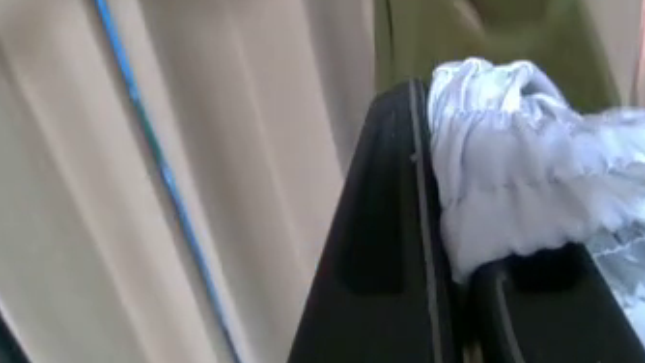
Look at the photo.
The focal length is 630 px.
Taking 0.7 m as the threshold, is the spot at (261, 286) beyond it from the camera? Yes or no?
Yes.
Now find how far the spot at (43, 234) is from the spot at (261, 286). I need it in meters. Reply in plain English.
Around 0.29 m.
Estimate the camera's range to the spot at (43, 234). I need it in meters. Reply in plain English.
The depth is 0.82 m.
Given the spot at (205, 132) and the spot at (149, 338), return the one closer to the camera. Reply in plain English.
I'd say the spot at (205, 132).
